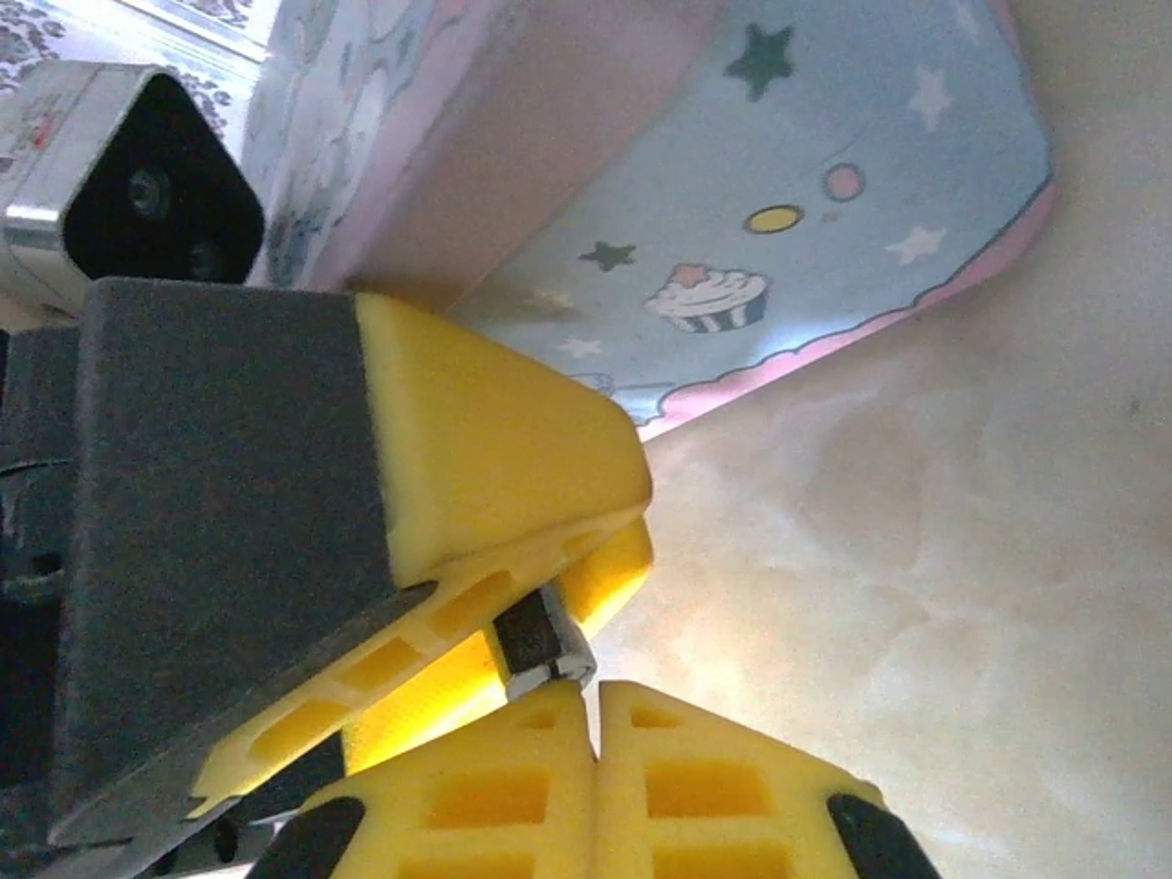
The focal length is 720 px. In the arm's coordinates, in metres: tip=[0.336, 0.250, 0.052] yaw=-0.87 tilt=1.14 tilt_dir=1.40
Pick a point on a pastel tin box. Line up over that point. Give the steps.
Pastel tin box: at (824, 165)
Spot straight below the gripper: (591, 719)
Gap right in the picture ≈ 0.047 m
Gap up in the picture ≈ 0.054 m
Picture right, in the arm's axes = (cos(yaw), sin(yaw)) = (cos(-0.87), sin(-0.87)) = (0.645, -0.764)
Picture up, in the arm's axes = (-sin(yaw), cos(yaw)) = (0.764, 0.645)
Move = gap right × picture right + gap up × picture up = 0.047 × (0.645, -0.764) + 0.054 × (0.764, 0.645) = (0.072, -0.001) m
Target = tip + move = (0.336, 0.250) + (0.072, -0.001) = (0.408, 0.249) m
Length of the move = √(0.072² + (-0.001)²) = 0.072 m
Lined up already (within 0.02 m)? 0.072 ≥ 0.02, so no
